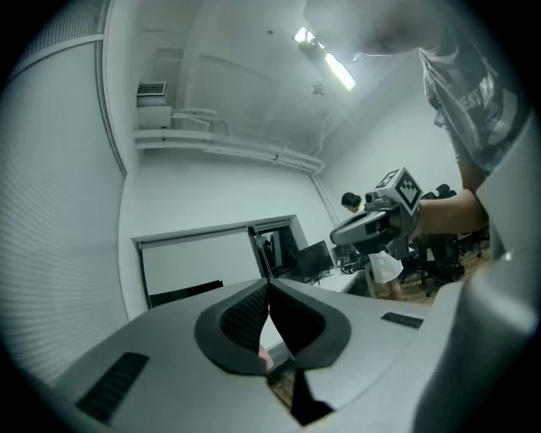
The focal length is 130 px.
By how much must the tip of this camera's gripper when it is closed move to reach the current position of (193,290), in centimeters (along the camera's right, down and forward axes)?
(-60.9, 54.8, 74.9)

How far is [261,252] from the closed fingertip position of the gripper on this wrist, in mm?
1715

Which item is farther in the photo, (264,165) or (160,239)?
(264,165)

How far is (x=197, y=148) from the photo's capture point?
1.475 m

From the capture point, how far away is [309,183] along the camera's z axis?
2.923 metres

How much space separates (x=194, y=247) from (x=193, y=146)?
4.254 feet

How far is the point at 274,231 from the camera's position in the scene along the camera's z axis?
205.9 centimetres

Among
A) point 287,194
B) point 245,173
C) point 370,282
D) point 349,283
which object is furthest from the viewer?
point 287,194

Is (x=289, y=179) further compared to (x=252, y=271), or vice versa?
(x=289, y=179)

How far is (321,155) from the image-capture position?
2.988m

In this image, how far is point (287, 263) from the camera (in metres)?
1.934

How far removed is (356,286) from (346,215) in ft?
4.952

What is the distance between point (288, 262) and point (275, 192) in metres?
1.186

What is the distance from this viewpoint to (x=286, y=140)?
272.9 centimetres

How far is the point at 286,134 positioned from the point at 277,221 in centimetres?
200.8

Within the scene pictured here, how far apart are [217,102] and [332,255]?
3087 mm

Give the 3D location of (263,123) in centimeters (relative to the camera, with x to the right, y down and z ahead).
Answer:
(-10.2, -181.4, 218.5)

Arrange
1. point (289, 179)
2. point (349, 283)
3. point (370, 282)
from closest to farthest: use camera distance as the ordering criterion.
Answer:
1. point (349, 283)
2. point (370, 282)
3. point (289, 179)

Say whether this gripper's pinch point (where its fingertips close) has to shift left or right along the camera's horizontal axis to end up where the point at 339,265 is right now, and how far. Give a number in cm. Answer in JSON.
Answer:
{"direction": "right", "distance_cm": 100.4}

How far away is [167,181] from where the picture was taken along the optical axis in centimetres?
134.4

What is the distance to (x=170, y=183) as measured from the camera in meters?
1.351

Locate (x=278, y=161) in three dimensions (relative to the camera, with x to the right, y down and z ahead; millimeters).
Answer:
(191, -1056, 2323)

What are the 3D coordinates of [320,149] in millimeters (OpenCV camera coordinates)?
(1258, -1614, 2742)

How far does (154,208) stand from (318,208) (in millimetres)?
2720

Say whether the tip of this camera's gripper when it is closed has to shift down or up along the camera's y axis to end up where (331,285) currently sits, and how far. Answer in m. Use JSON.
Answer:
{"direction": "down", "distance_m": 0.666}

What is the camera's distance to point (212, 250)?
1.397 metres
